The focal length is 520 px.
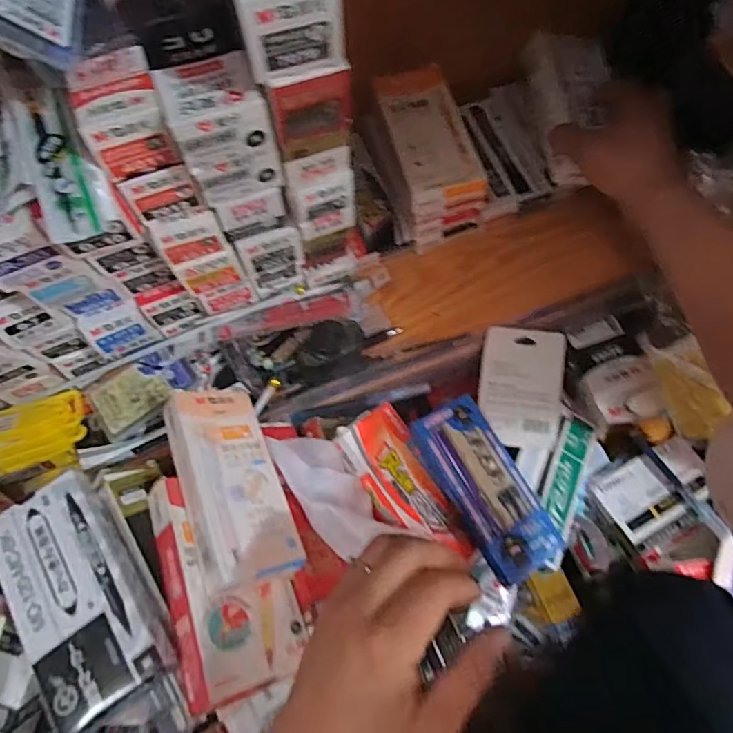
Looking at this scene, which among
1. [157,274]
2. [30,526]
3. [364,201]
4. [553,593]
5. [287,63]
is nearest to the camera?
[287,63]

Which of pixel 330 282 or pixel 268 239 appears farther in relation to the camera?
pixel 330 282

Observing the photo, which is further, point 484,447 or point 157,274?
point 484,447

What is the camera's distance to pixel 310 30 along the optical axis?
0.252 metres

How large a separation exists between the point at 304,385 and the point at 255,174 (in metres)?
0.214

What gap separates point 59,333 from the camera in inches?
16.70

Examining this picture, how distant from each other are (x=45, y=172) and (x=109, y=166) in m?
0.033

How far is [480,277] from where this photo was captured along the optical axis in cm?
54.0

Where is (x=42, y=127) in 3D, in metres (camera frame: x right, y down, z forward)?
(-0.189, -0.140, 0.295)

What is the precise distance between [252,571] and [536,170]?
46.1 cm

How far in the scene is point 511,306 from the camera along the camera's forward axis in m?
0.547

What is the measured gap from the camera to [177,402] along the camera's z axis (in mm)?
411

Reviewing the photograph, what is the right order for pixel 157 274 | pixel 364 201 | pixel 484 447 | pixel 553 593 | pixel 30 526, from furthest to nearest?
pixel 553 593 → pixel 364 201 → pixel 484 447 → pixel 157 274 → pixel 30 526

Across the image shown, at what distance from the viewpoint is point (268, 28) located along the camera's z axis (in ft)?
0.796

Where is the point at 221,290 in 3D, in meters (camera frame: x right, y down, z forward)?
(-0.121, -0.065, 0.435)

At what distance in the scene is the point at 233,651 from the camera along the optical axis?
1.153ft

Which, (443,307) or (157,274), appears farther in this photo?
(443,307)

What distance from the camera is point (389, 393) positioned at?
0.498 m

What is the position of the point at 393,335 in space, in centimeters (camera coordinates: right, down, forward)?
(2.7, -3.2, 51.0)

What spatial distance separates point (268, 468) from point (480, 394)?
8.56 inches

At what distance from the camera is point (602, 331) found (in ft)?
1.783

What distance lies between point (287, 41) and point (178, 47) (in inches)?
3.36

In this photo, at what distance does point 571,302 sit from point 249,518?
0.386 m
